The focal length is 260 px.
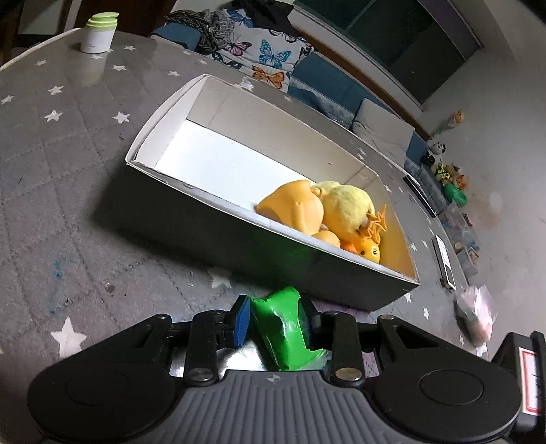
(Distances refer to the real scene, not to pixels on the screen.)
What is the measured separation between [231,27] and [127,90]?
51.42 inches

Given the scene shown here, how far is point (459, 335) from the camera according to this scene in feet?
1.314

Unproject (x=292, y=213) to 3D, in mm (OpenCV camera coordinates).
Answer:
(15, -23, 219)

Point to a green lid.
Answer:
[102,22]

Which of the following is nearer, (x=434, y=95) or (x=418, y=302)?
(x=418, y=302)

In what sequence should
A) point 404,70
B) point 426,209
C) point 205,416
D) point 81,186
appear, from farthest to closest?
point 404,70 → point 426,209 → point 81,186 → point 205,416

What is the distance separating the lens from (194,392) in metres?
0.053

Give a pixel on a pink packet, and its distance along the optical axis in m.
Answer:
(474, 314), 0.387 m

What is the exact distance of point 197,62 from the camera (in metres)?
0.419

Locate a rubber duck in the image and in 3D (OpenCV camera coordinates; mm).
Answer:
(327, 212), at (51, -27, 243)

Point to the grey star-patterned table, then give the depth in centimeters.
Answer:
(68,191), 15.7 centimeters

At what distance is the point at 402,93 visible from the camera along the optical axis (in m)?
2.280

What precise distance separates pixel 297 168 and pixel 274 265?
0.194 m

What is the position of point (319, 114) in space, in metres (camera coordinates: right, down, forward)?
(0.116, -0.327, 0.600)

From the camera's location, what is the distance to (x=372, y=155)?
65.4cm

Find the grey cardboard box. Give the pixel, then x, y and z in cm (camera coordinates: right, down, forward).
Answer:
(212, 218), at (-3.8, -1.3, 15.1)

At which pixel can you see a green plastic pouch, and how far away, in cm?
(285, 328), 15.9 cm

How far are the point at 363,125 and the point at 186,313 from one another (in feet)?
6.932

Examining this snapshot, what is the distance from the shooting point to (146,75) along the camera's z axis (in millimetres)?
301

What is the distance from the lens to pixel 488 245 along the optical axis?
161.2 cm

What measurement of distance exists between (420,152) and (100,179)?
2.719m

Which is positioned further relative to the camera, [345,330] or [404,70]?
[404,70]

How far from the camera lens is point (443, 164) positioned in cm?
214.8
